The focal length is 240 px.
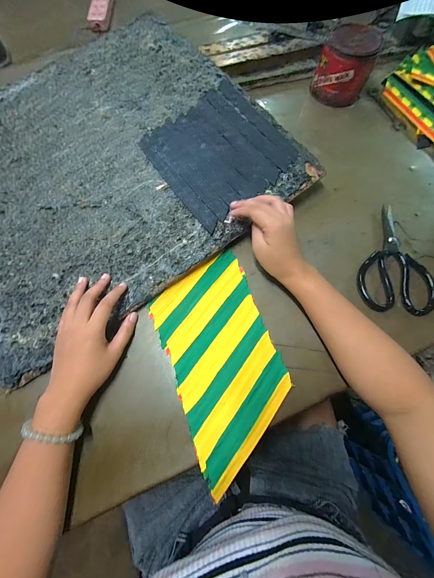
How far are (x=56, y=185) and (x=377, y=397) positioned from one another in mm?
554

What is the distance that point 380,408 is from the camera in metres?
0.269

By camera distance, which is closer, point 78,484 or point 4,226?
point 78,484

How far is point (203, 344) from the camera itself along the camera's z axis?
0.334 meters

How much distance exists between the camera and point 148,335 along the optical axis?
0.338 meters

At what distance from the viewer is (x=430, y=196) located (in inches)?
17.30

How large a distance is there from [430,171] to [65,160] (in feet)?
2.213

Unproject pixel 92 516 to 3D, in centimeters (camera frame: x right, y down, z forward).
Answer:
(-14.4, 26.2, 27.3)

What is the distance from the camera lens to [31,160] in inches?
16.35

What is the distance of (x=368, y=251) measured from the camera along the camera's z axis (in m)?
0.385

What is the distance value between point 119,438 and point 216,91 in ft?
1.911

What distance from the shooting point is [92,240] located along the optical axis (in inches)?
14.41

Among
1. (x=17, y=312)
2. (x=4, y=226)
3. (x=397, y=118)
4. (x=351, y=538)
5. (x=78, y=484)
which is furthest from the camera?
(x=397, y=118)

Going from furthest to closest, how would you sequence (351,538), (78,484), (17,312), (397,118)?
(397,118) > (17,312) > (78,484) > (351,538)

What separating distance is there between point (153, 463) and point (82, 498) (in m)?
0.089

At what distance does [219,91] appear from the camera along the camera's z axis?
436 millimetres

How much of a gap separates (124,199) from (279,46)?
0.480m

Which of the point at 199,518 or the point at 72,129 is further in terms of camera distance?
the point at 72,129

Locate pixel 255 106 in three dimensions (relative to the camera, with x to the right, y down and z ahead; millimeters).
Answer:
(69, -328, 426)

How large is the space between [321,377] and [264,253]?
18.8cm

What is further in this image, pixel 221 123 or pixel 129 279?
pixel 221 123

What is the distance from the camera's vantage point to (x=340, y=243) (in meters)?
0.395

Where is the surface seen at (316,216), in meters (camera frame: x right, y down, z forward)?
(0.173, -0.126, 0.414)
